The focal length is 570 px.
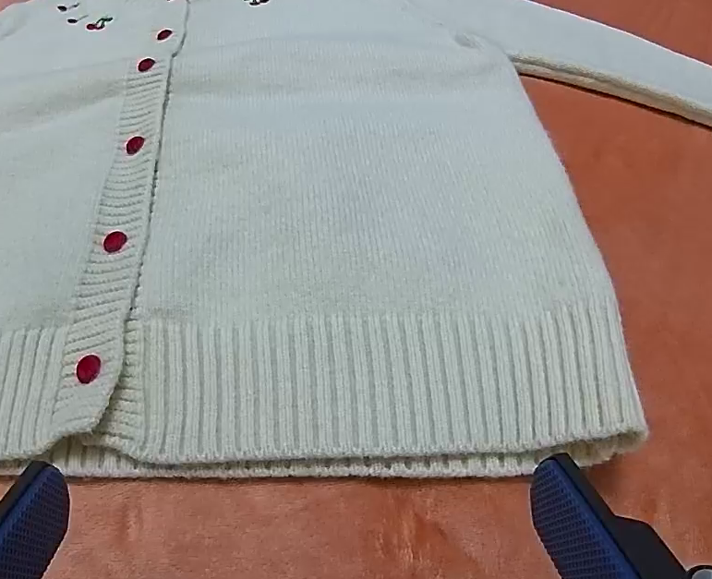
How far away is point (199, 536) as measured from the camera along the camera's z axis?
187mm

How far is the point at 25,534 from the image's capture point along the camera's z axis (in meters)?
0.080

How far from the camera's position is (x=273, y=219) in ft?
0.890

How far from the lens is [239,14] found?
43.7 cm

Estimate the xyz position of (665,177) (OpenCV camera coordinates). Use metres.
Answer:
(0.203, -0.073, 0.330)

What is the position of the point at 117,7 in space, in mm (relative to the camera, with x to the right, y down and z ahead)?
(-217, -267, 456)

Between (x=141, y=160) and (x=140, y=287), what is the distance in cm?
9.5

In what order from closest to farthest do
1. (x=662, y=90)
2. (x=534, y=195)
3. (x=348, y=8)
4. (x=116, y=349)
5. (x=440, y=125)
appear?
(x=116, y=349)
(x=534, y=195)
(x=440, y=125)
(x=662, y=90)
(x=348, y=8)

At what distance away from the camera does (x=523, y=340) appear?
228mm

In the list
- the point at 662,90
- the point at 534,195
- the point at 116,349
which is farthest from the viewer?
the point at 662,90

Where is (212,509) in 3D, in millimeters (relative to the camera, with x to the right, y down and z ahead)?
(-51, 80, 194)

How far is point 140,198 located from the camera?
0.916 feet

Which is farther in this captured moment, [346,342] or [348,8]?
[348,8]

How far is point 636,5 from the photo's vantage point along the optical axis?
55.0cm

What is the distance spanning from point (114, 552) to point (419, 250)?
0.597 feet

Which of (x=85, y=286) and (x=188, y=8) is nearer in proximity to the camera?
(x=85, y=286)

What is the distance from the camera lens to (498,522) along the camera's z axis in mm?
197

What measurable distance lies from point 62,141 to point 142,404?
0.657 feet

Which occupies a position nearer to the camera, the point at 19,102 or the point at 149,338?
the point at 149,338

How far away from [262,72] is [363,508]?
28.3cm

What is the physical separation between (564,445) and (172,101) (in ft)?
0.982

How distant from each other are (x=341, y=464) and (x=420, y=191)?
0.478ft

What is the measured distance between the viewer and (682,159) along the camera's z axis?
1.137 ft
